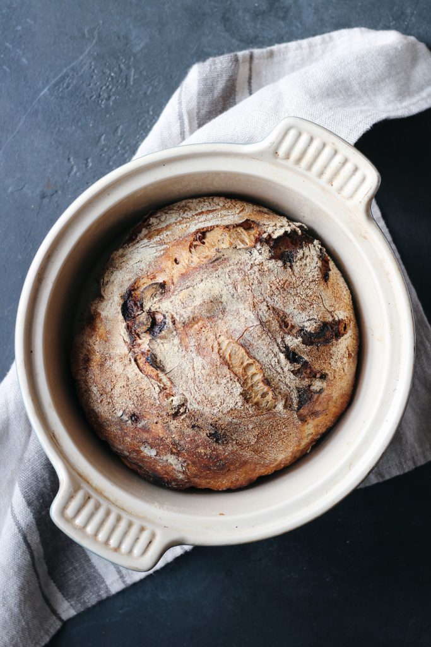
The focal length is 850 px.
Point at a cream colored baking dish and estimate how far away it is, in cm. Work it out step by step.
Location: (77, 253)
Opposite edges: (96, 551), (335, 137)
Apparent span = √((335 − 96)² + (551 − 137)²) = 478 px
Physical span ≈ 32.2 cm
Depth = focal length × physical span ÷ apparent span = 850 × 32.2 ÷ 478 = 57.3 cm
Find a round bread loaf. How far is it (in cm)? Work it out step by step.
Location: (217, 344)
Opposite edges: (147, 479), (284, 217)
Apparent span = √((284 − 147)² + (479 − 217)²) = 296 px
Physical span ≈ 20.3 cm
Depth = focal length × physical span ÷ apparent span = 850 × 20.3 ÷ 296 = 58.3 cm
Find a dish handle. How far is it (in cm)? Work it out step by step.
Location: (324, 160)
Opposite edges: (273, 130), (375, 191)
Apparent span = √((375 − 273)² + (191 − 130)²) = 119 px
Physical span ≈ 7.8 cm
Depth = focal length × physical span ÷ apparent span = 850 × 7.8 ÷ 119 = 55.7 cm
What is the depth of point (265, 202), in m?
0.617
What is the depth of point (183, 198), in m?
0.617
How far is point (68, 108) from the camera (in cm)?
74.4
